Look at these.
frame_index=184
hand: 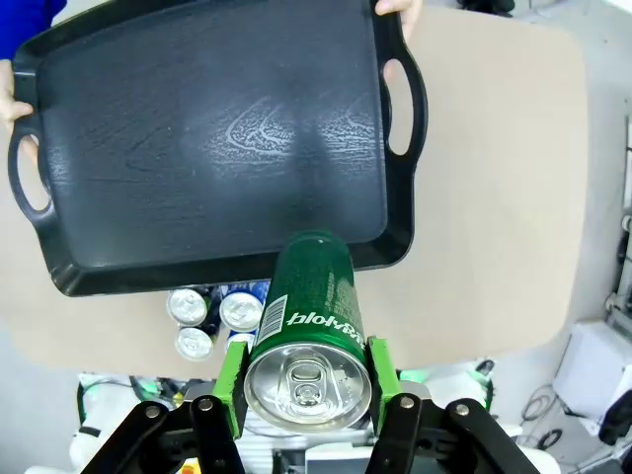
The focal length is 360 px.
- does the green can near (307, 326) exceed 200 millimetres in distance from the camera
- nope
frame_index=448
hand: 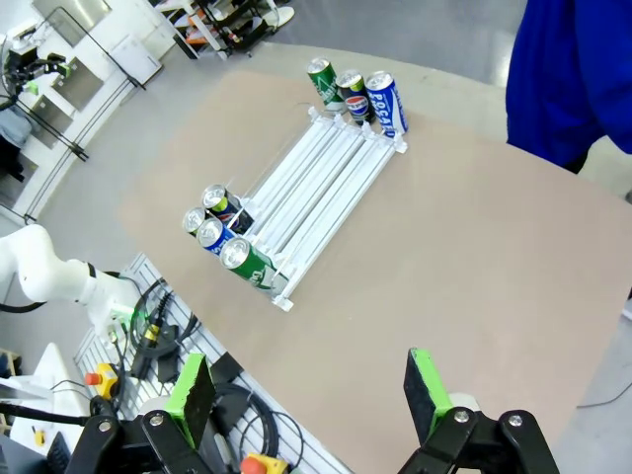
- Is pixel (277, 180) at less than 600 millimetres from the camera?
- nope
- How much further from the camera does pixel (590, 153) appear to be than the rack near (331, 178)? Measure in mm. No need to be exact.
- 662 millimetres
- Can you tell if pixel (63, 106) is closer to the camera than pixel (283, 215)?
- nope
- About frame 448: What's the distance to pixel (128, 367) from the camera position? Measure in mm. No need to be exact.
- 864 millimetres
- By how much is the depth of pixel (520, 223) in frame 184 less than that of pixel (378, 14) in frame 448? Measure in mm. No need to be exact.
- 1828 millimetres
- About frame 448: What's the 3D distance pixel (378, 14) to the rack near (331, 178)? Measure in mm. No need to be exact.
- 2406 millimetres
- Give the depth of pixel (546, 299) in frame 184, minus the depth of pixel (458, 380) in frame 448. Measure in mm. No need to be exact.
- 125 millimetres
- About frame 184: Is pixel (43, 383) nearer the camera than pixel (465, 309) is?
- nope
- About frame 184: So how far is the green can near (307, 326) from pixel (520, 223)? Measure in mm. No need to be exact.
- 537 millimetres
